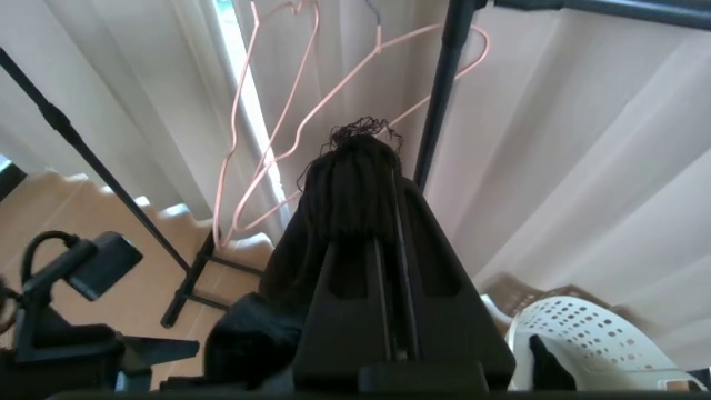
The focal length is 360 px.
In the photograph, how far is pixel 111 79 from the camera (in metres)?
0.890

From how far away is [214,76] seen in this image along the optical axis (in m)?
0.753

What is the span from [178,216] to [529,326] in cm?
142.7

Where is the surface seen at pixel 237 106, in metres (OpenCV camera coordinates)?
(-0.259, -0.212, 0.803)

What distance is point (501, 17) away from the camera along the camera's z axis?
1.633ft

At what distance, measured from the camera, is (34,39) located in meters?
0.850

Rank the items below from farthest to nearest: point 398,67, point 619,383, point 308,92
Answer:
point 619,383 > point 308,92 > point 398,67

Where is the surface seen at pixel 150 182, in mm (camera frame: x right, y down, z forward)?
(-774, -68, 1368)

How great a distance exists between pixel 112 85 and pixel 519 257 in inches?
46.35

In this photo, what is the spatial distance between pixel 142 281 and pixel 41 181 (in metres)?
0.794

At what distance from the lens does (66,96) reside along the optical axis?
998 millimetres

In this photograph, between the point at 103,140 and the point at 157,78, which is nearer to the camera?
the point at 157,78

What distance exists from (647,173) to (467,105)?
13.17 inches

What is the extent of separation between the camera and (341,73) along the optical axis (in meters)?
0.623

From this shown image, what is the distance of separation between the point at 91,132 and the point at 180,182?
0.300m

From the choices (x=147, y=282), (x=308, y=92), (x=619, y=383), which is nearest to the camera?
(x=308, y=92)

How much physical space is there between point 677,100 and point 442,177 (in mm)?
406

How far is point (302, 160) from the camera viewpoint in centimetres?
90.7

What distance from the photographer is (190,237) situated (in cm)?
148.6

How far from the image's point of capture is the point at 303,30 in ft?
2.042

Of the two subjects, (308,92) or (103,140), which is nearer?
(308,92)

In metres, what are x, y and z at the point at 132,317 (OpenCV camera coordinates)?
(-0.804, 0.426, 1.301)
